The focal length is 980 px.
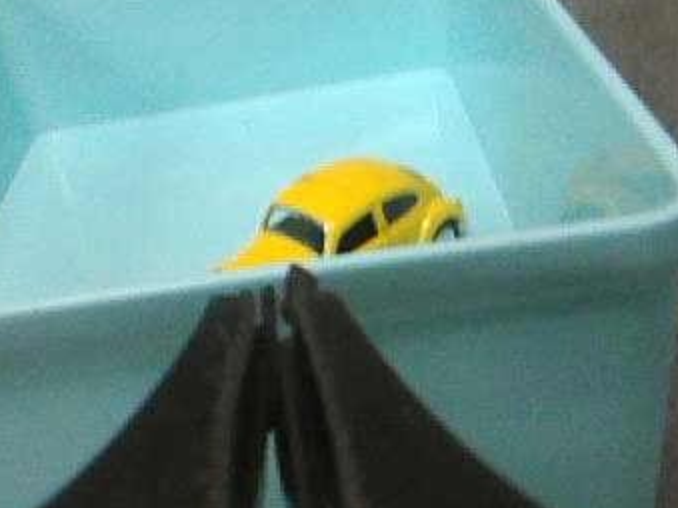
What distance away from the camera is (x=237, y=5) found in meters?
0.476

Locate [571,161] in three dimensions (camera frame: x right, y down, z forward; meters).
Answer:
(0.065, -0.026, 0.279)

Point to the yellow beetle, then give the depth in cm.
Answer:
(351,213), 33.0 cm

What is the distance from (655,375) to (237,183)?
253mm

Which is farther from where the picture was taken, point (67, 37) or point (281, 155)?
point (67, 37)

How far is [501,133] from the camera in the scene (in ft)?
1.255

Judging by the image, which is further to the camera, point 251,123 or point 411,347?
point 251,123

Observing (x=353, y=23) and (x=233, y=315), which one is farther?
(x=353, y=23)

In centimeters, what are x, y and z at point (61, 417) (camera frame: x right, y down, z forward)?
(-5.9, 3.4, 21.1)

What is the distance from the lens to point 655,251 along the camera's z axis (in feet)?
0.629

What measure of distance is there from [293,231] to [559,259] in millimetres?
153

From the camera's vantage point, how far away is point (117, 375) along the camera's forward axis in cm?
20.4

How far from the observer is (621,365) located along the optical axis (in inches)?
8.29

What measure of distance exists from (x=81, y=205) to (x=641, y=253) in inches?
11.90

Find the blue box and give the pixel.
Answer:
(541, 355)

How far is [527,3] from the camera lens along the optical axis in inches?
12.10

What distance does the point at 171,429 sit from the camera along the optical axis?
3.43 inches

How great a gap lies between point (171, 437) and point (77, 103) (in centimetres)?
44.2

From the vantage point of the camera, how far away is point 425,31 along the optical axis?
48.9 cm
